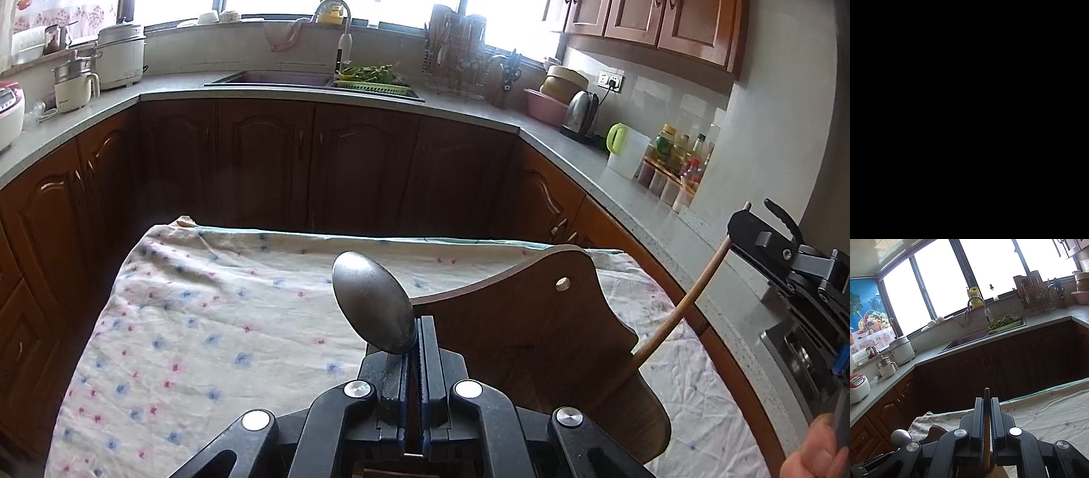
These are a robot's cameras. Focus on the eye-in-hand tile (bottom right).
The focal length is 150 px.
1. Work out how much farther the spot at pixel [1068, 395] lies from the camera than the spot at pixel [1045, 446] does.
0.9 ft
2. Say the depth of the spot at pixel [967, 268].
5.4 ft
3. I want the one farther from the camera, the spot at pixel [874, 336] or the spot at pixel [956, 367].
the spot at pixel [874, 336]
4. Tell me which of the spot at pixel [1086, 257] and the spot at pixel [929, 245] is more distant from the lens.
the spot at pixel [929, 245]
